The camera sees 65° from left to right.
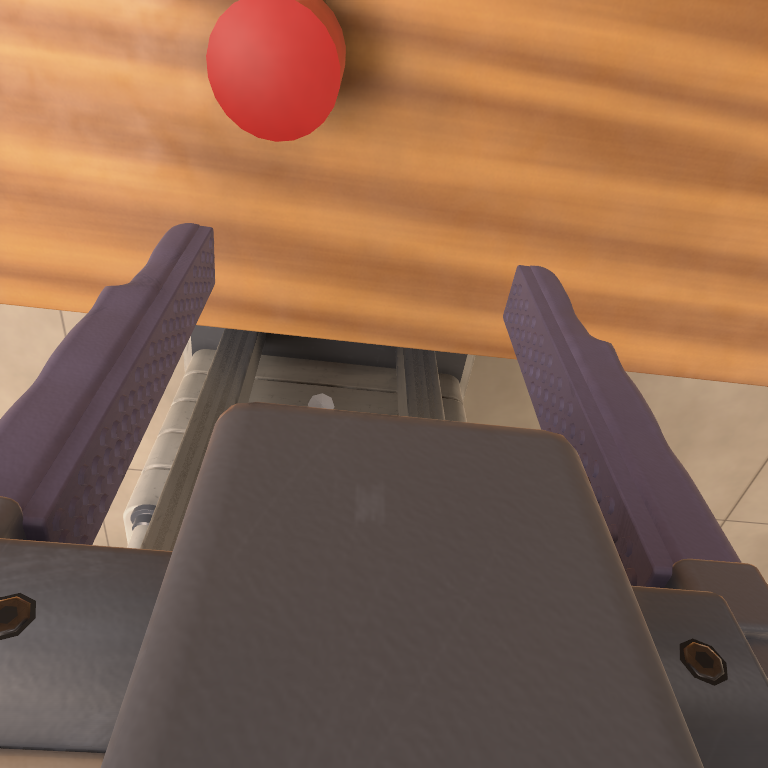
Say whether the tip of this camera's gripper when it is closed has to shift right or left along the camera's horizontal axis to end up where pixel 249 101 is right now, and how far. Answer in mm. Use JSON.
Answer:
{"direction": "left", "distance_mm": 66}

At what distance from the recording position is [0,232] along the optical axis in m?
0.449

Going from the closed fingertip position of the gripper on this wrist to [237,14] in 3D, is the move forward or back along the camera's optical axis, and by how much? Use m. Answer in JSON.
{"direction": "forward", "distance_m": 0.134}

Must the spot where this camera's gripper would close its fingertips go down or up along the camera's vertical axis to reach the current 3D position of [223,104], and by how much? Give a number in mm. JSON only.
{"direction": "up", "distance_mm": 120}

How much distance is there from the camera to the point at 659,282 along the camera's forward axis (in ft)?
1.578

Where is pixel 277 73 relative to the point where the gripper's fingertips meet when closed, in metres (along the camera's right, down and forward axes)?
(-0.050, -0.130, 0.147)

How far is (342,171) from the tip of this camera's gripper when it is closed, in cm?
28.8

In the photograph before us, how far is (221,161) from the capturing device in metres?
0.421

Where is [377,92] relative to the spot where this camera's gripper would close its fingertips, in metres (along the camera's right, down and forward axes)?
(0.001, -0.161, 0.230)

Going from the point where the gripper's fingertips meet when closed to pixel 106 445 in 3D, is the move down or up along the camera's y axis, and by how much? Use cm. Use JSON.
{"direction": "down", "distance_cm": 4.0}

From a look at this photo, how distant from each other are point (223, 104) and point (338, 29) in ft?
0.285

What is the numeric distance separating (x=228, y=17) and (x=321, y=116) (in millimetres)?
64

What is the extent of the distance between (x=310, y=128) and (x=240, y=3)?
66 mm

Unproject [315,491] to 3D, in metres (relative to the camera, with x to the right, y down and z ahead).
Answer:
(-0.005, 0.008, 0.043)

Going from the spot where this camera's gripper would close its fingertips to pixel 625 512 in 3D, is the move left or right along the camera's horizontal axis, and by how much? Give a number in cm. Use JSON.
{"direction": "right", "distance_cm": 4.2}

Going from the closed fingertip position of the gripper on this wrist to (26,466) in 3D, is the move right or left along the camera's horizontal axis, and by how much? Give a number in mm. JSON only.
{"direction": "left", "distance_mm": 44}

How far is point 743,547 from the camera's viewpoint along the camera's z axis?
1.851 meters

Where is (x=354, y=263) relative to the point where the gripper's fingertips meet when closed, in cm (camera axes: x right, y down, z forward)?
(-1.8, -6.3, 30.2)

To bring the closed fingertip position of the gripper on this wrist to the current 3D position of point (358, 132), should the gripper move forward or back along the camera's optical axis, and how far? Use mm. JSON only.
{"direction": "forward", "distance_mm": 245}

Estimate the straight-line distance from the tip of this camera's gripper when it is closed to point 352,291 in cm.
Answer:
32.0
